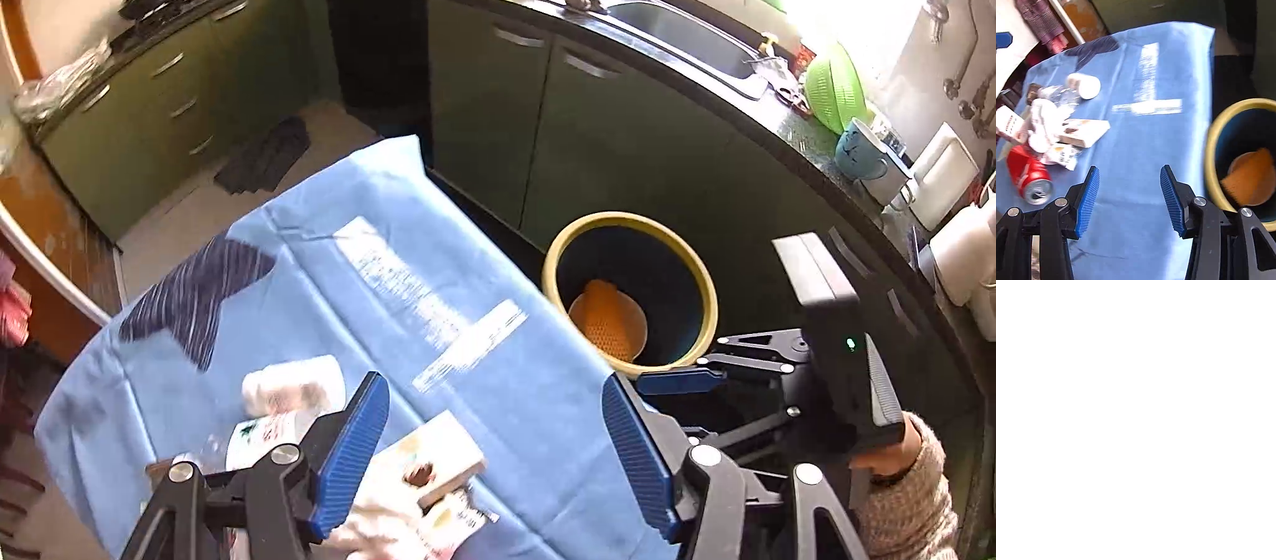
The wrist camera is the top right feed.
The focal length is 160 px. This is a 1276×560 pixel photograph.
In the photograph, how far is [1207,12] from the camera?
121.0 cm

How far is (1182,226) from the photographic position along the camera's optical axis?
0.070 meters

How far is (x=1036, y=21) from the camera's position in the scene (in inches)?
35.41

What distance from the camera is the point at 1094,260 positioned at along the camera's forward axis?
0.563ft

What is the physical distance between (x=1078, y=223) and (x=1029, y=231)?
2.6 cm

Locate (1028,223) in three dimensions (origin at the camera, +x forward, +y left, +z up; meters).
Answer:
(0.062, 0.052, -0.043)

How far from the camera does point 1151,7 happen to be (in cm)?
128.9

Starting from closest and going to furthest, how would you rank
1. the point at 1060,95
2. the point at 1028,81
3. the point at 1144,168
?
the point at 1144,168 → the point at 1060,95 → the point at 1028,81

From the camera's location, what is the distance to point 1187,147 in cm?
20.6

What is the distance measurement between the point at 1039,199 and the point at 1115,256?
15.4 centimetres

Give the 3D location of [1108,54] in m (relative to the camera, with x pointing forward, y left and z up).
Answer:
(0.385, 0.071, 0.222)

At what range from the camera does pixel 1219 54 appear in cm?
118.0

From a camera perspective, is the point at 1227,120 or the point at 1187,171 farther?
the point at 1227,120

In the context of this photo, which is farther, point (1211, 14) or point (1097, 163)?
point (1211, 14)

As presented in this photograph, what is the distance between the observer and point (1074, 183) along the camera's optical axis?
240mm

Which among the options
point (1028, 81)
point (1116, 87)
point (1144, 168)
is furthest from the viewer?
point (1028, 81)

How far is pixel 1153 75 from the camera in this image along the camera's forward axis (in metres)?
0.291

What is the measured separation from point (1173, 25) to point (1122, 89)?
223 millimetres

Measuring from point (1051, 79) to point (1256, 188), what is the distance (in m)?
0.624

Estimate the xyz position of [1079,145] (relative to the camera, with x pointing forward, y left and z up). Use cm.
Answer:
(23.2, 8.3, -0.9)

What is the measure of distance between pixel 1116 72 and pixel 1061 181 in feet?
0.818

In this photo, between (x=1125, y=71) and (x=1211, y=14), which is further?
(x=1211, y=14)

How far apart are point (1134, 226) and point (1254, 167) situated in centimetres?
27.0
